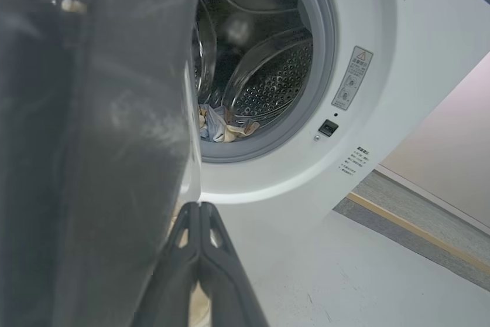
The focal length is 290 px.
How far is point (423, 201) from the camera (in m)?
1.370
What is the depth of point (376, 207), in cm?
118.9
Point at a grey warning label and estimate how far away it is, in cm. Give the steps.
Position in the image: (361, 57)
Edges: (340, 107), (364, 49)
Apparent span = sqrt((364 - 340)^2 + (107 - 49)^2) = 63 px
Real span: about 8.1 cm
Distance = focal length * real span / apparent span = 290 * 8.1 / 63 = 37.3 cm
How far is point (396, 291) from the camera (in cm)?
99.4
